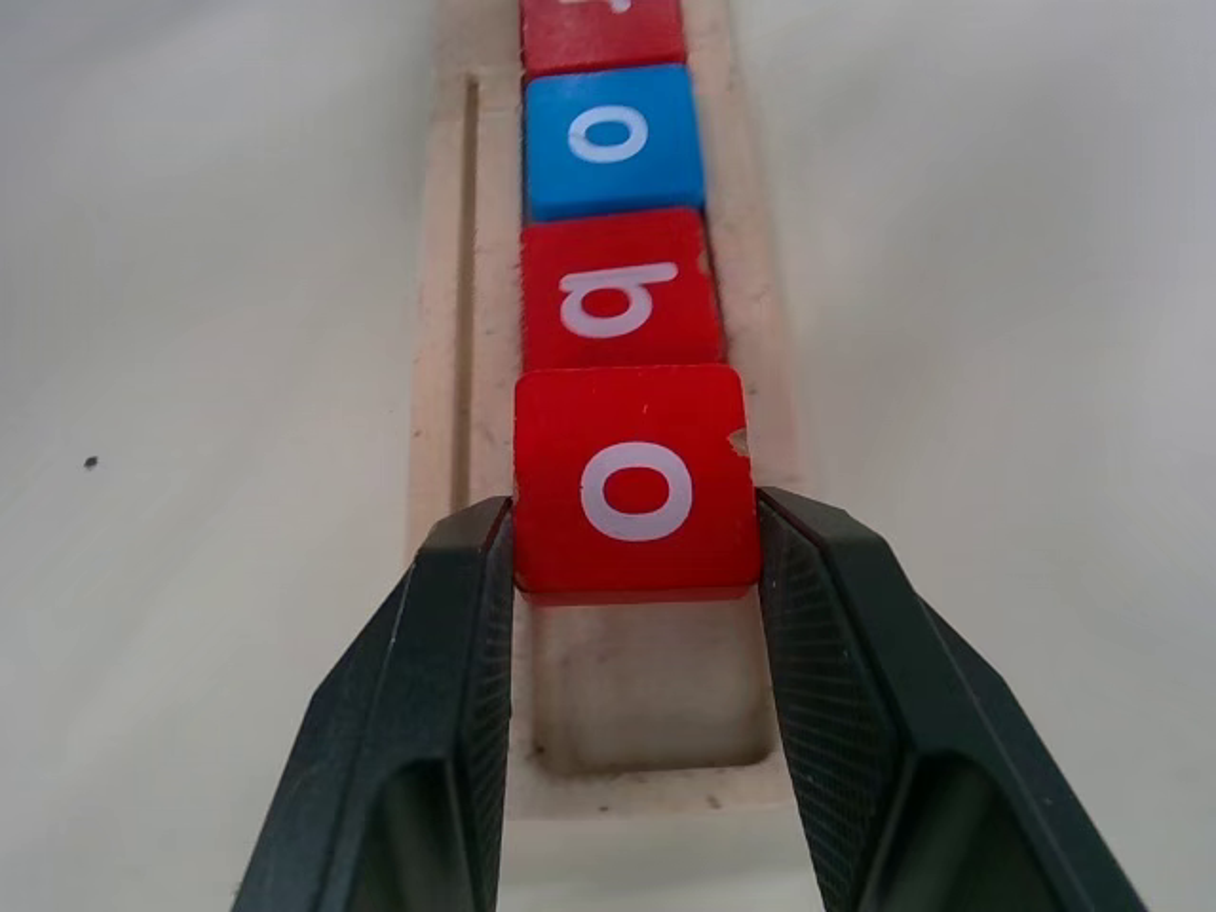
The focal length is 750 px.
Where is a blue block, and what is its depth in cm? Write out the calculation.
Position in the image: (614, 147)
Endpoints: (528, 150), (696, 134)
Size in the image = √((696 - 528)² + (150 - 134)²) = 169 px
Actual size ≈ 2.9 cm
Depth = focal length × actual size / size in the image = 750 × 2.9 / 169 = 12.9 cm
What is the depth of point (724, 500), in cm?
9.5
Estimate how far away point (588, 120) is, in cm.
12.9
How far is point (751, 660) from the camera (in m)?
0.102
